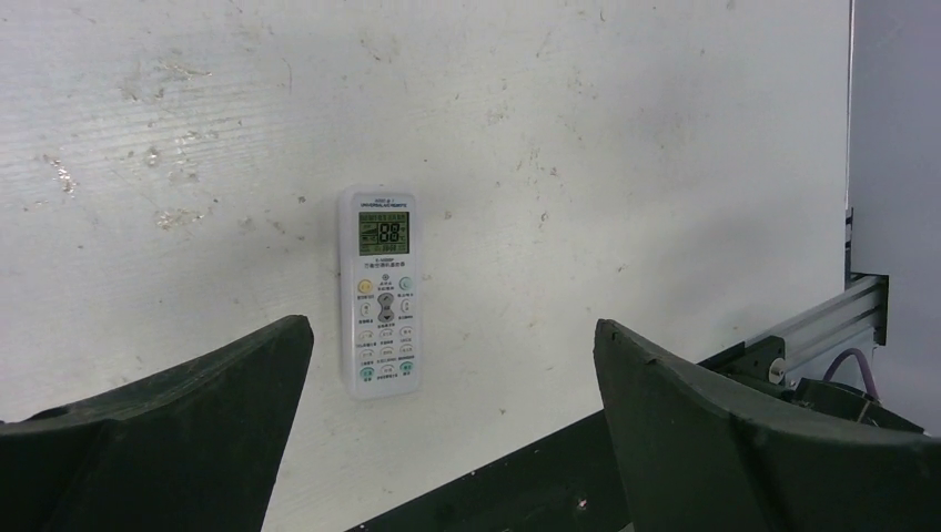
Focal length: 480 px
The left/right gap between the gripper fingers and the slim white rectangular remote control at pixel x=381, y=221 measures forty-eight millimetres to the left.
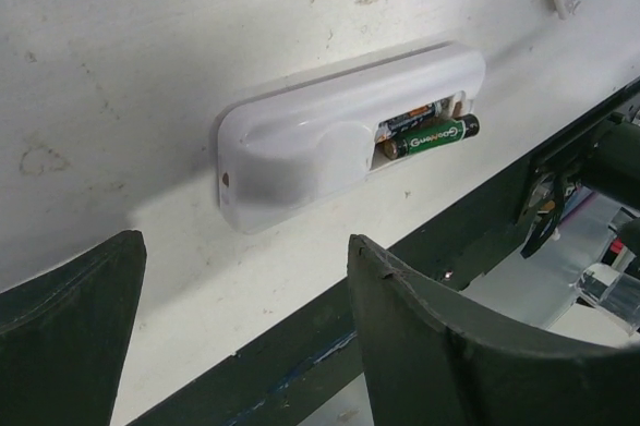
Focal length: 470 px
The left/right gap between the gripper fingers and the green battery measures sixty-seven millimetres to the right.
